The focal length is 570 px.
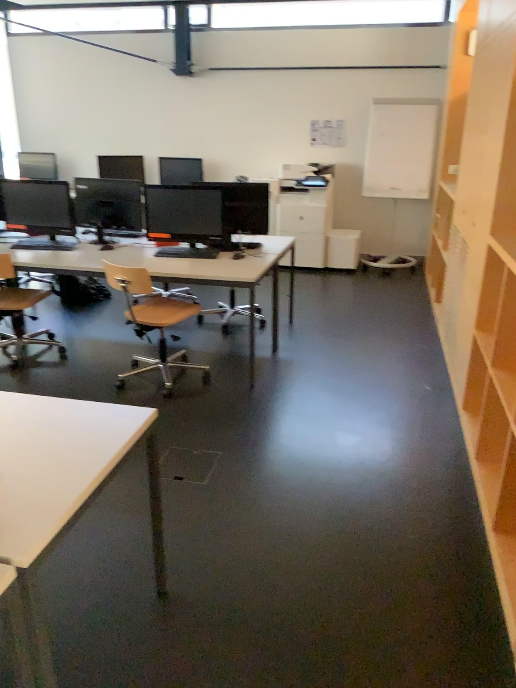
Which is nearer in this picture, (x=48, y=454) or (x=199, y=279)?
(x=48, y=454)

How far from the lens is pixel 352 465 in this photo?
285 centimetres

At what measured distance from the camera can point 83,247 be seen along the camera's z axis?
398cm

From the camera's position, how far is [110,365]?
157 inches

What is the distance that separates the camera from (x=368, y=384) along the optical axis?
12.3 ft

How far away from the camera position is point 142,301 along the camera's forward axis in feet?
12.0

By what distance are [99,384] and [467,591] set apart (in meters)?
2.47

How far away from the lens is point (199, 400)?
138 inches

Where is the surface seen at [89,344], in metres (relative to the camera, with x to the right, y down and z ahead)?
(-1.30, 0.06, 4.41)

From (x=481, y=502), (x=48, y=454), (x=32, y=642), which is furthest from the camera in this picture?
(x=481, y=502)

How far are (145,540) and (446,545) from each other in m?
1.21

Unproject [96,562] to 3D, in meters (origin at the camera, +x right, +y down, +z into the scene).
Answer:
(-0.61, 0.86, 2.19)

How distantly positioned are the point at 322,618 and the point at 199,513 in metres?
0.74

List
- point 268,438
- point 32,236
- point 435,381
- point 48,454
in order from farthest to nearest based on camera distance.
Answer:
point 32,236, point 435,381, point 268,438, point 48,454

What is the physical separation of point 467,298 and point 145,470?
6.94 ft

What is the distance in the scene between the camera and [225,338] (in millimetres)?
4492

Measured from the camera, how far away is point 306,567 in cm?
218

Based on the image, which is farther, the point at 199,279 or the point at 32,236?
the point at 32,236

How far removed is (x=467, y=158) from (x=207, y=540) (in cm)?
293

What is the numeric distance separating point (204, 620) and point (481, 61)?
348cm

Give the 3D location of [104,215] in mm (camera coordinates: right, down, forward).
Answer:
(-1199, -958, 4508)

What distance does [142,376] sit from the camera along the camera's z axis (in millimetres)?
3619
